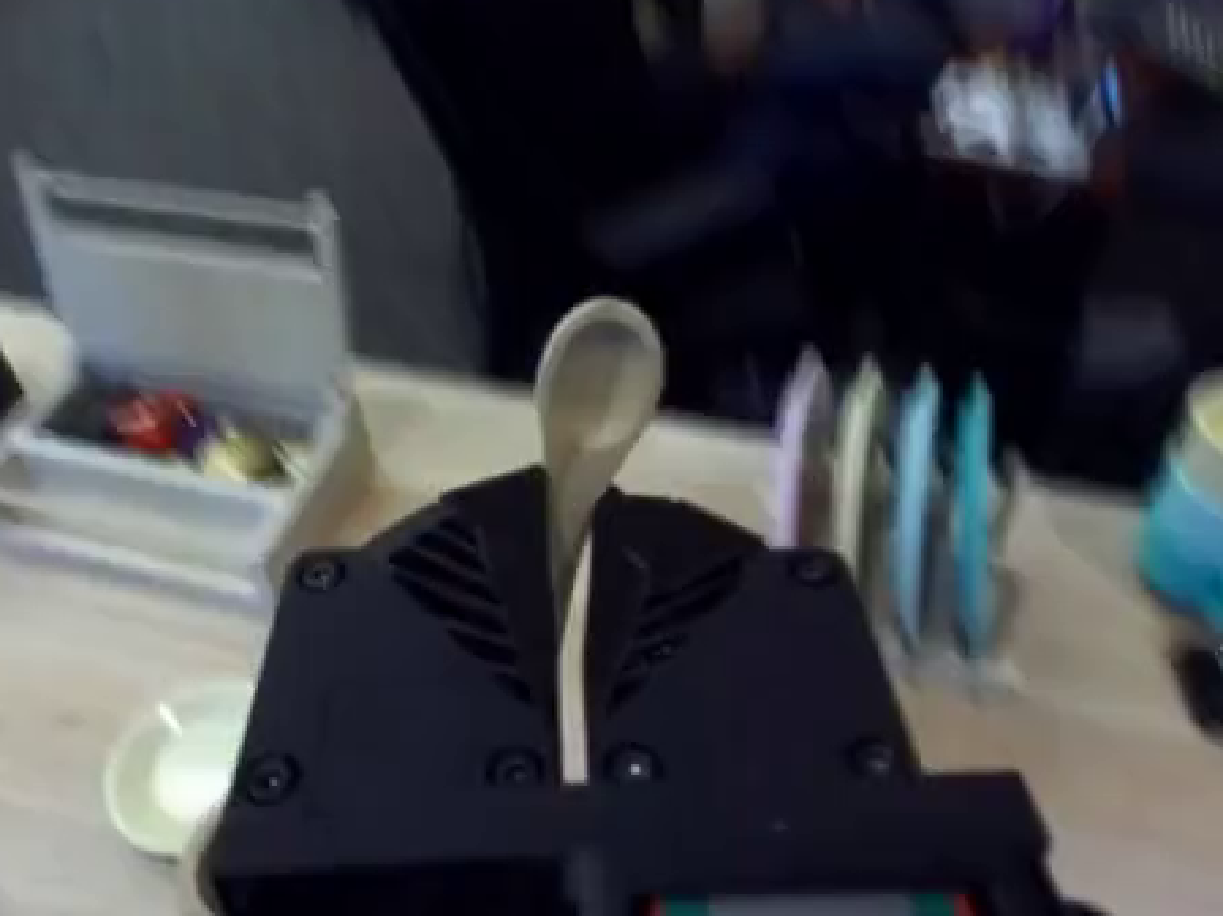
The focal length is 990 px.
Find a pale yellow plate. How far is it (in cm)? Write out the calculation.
Pixel: (178, 759)
Endpoints: (137, 849), (204, 680)
Size in the image = sqrt((204 - 137)^2 + (849 - 680)^2) = 182 px
Physical size ≈ 7.7 cm
Depth = focal length * physical size / size in the image = 990 * 7.7 / 182 = 41.9 cm
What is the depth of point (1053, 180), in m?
0.96
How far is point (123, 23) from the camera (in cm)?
347.4
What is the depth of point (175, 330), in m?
0.55
